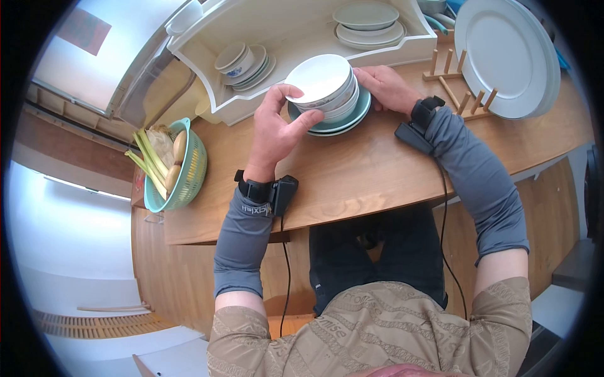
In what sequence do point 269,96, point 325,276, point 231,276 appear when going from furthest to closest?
point 325,276
point 231,276
point 269,96

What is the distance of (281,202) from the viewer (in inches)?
12.87

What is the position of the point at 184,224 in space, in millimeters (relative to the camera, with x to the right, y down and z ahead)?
(-354, 90, 480)

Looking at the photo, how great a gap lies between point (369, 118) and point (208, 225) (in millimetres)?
443

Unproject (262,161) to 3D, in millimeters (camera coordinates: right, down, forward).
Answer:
(-64, -50, 280)

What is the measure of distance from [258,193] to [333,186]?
13.1cm

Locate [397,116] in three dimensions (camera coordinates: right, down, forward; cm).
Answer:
(17.5, -14.9, 31.7)

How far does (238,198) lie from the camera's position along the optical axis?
12.23 inches

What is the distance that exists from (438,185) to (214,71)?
2.125 ft

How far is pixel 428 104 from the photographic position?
0.731 feet

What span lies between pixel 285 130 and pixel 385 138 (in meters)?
0.184

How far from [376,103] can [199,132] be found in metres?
0.533

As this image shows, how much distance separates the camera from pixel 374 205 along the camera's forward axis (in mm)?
308

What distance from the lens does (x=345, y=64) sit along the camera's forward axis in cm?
23.5

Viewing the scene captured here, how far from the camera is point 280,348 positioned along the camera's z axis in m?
0.209

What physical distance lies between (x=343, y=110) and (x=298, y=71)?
0.104 m

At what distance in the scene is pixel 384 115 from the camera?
329 millimetres

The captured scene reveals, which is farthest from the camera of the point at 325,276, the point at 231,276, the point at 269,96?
the point at 325,276

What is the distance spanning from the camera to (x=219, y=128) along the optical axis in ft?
1.652

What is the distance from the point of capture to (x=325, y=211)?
13.24 inches

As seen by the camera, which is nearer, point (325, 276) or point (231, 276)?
point (231, 276)
